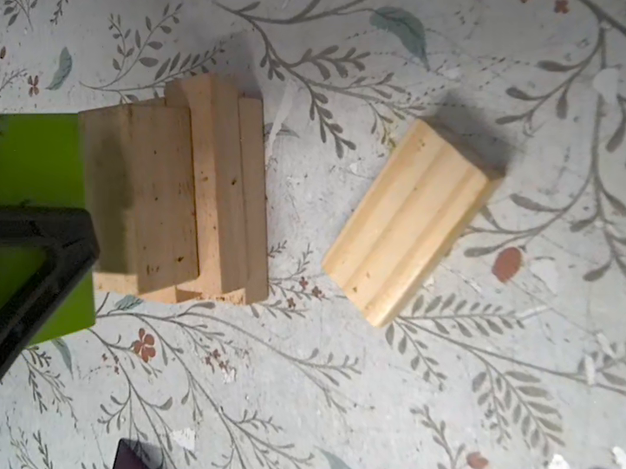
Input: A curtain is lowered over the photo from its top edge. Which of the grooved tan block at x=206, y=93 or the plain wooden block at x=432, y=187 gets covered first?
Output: the grooved tan block
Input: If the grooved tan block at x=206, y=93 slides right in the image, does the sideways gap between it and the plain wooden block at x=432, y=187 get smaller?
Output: yes
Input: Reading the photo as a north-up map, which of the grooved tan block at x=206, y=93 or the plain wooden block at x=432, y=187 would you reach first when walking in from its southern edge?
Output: the plain wooden block
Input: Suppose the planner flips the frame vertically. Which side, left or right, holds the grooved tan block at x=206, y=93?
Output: left
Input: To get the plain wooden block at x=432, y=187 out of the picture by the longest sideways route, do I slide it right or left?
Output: left
